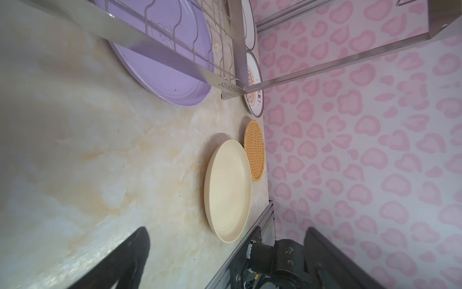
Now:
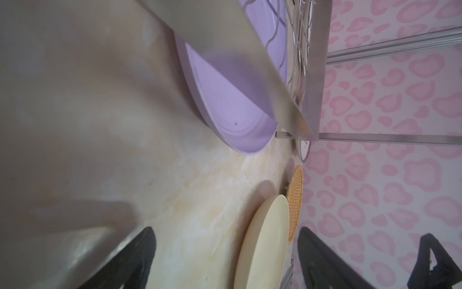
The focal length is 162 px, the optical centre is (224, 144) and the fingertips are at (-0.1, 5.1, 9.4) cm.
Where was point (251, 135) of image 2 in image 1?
[191, 96]
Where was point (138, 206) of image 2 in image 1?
[114, 143]
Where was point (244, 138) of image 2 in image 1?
[185, 98]
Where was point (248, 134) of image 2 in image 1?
[188, 96]
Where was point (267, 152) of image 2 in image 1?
[216, 110]
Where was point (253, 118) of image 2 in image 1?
[191, 85]
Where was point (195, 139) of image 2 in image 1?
[144, 103]
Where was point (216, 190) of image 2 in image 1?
[171, 137]
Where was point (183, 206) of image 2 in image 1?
[147, 146]
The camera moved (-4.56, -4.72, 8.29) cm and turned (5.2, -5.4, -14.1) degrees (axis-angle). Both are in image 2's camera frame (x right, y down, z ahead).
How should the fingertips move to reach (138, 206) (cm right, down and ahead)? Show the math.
Match in image 1: (114, 143)
Lens distortion: small
Without the rotation = (114, 143) rotated by (-5.2, 5.4, 14.1) degrees = (137, 134)
Parallax in y = 134 - 206 = -72 px
Pixels from centre = 134 - 144 = -10 px
Depth = (focal length * move down - pixels from centre * move ahead) / parallax = (162 * (-4.72) - (-10) * 8.29) / (-72) = (-764.64 - (-82.9)) / (-72) = -681.74 / (-72) = 9.5 cm
Right of the camera ~ -5.1 cm
Down from the camera ~ 3.4 cm
Offset = (right, down, depth) - fingertips = (-5.1, 3.4, 9.5) - (-0.1, 5.1, 9.4) = (-5.0, -1.7, 0.1) cm
Between the fingers? maybe
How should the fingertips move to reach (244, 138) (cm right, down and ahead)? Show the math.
Match in image 1: (185, 98)
Lens distortion: small
Without the rotation = (185, 98) rotated by (-5.2, 5.4, 14.1) degrees = (211, 108)
Parallax in x = 211 - 244 = -33 px
Pixels from centre = 211 - 224 = -13 px
Depth = (focal length * move right - pixels from centre * move ahead) / parallax = (162 * (-4.56) - (-13) * 8.29) / (-33) = (-738.72 - (-107.77)) / (-33) = -630.95 / (-33) = 19.1 cm
Right of the camera = (x - centre x) * depth / focal length = (244 - 224) * 19.1 / 162 = 2.4 cm
Down from the camera = (y - centre y) * depth / focal length = (138 - 144) * 19.1 / 162 = -0.7 cm
Offset = (right, down, depth) - fingertips = (2.4, -0.7, 19.1) - (-0.1, 5.1, 9.4) = (2.5, -5.8, 9.7) cm
Between the fingers? no
